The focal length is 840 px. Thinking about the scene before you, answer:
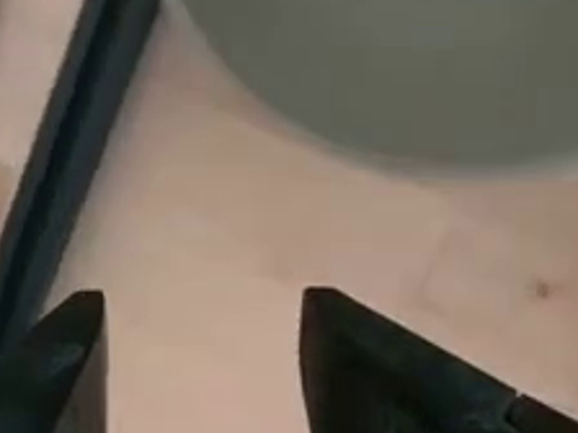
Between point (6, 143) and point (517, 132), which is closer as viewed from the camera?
point (517, 132)

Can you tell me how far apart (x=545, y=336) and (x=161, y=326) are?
129mm

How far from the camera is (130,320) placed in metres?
0.29

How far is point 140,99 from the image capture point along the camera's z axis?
273 millimetres

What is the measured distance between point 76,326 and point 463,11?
0.599 ft

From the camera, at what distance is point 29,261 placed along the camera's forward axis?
27.3 cm

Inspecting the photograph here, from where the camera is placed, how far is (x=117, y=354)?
297 millimetres

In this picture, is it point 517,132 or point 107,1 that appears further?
point 107,1

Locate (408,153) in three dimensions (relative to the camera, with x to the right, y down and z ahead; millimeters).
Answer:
(28, -16, 211)

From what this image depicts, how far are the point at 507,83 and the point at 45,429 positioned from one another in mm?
183

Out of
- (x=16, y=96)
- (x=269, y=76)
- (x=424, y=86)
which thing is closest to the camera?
(x=269, y=76)

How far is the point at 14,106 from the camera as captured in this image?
263 millimetres

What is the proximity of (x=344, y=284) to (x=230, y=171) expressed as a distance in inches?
2.15

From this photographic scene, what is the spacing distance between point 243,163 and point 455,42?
0.255 ft

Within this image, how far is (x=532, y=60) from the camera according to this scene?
0.23m

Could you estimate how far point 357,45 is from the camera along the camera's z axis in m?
0.25

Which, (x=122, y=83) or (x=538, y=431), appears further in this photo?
(x=122, y=83)

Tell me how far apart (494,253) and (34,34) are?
0.17 metres

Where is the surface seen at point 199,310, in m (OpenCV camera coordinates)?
(-0.032, 0.033, 0.293)

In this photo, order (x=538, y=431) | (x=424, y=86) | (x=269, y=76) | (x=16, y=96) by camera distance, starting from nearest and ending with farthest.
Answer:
(x=538, y=431), (x=269, y=76), (x=424, y=86), (x=16, y=96)

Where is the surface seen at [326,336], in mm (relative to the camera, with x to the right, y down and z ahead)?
(4, 13, 98)

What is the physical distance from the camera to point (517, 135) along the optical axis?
0.699 ft

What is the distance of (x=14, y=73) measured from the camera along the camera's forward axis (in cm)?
26.0
